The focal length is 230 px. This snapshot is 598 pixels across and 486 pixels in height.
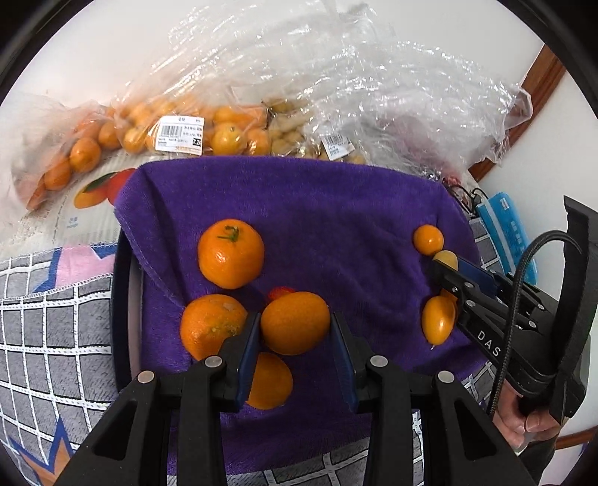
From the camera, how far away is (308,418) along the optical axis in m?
0.124

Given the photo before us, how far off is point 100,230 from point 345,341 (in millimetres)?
203

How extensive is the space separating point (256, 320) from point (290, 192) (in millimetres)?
119

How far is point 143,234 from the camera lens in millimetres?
126

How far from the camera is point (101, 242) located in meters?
0.140

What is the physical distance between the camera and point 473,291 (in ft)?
0.426

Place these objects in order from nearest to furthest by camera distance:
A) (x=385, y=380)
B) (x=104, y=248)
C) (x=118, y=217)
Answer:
(x=385, y=380), (x=118, y=217), (x=104, y=248)

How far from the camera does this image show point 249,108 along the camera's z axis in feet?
0.656

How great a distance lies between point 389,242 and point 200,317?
6.68 inches

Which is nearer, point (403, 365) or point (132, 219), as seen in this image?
point (132, 219)

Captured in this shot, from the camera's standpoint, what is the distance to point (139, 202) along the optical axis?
0.130 m

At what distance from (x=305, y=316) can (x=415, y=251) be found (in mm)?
158

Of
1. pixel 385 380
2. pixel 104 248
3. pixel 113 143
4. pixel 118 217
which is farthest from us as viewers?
pixel 113 143

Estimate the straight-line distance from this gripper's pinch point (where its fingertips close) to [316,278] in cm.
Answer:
4.6

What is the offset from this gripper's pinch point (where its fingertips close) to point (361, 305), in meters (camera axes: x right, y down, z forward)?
(0.051, 0.000, 0.037)

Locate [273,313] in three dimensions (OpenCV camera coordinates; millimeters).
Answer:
(-10, 26, 108)

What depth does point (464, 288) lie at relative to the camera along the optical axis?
13.6 cm

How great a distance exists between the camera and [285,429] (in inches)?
4.58

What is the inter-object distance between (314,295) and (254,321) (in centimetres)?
3.3

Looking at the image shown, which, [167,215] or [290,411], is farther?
[167,215]

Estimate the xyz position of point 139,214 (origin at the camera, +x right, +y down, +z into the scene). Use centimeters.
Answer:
(-10.5, -3.0, 12.8)

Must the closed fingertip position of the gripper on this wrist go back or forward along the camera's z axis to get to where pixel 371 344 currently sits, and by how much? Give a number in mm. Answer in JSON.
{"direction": "forward", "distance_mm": 26}

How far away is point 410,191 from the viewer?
0.216 m

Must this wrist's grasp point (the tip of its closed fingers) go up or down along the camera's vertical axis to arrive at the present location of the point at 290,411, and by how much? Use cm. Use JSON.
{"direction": "down", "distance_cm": 6.2}

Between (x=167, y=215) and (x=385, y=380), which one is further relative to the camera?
(x=167, y=215)

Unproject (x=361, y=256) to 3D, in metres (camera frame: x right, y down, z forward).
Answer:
(0.056, -0.003, 0.189)

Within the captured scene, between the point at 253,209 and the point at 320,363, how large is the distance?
127 millimetres
